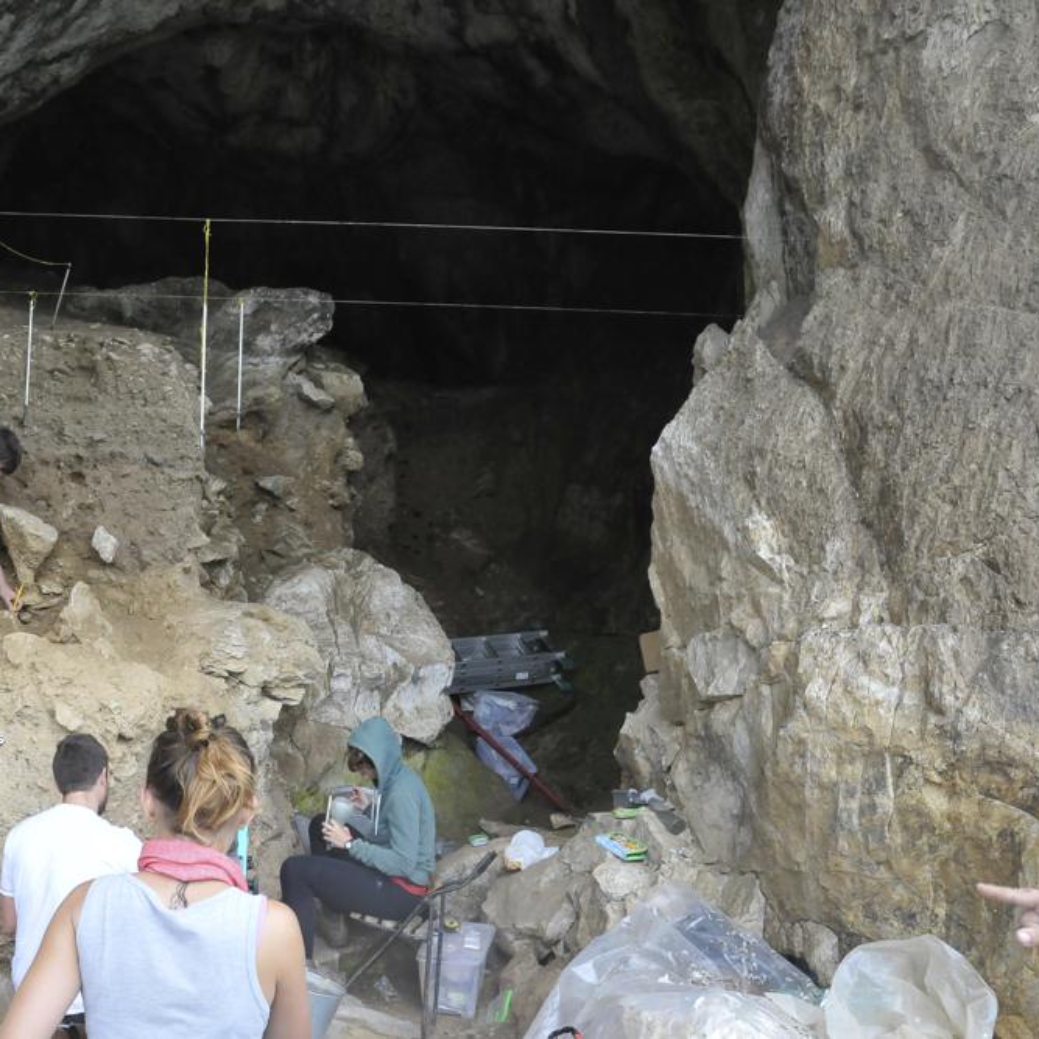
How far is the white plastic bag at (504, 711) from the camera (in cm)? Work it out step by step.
Endpoints: (460, 701), (539, 703)
Actual span ≈ 42.5 cm
Span in pixels = √((539 − 460)² + (703 − 701)²) = 79 px
Focal length ≈ 1370 px
Depth = focal length × actual span ÷ span in pixels = 1370 × 42.5 ÷ 79 = 737.0 cm
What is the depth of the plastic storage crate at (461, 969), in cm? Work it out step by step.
Endpoints: (466, 921), (466, 1019)
Actual span ≈ 34.9 cm
Span in pixels = 1019 − 921 = 98 px
Depth = focal length × actual span ÷ span in pixels = 1370 × 34.9 ÷ 98 = 487.9 cm
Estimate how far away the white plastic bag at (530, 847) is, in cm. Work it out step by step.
Endpoints: (508, 869), (557, 846)
Actual span ≈ 21.3 cm
Span in pixels = √((557 − 508)² + (869 − 846)²) = 54 px
Depth = focal length × actual span ÷ span in pixels = 1370 × 21.3 ÷ 54 = 540.4 cm
